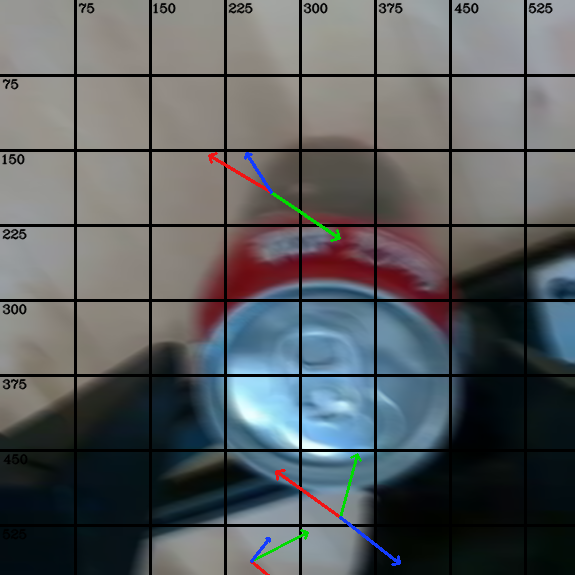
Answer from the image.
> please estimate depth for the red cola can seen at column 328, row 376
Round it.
about 4 inches
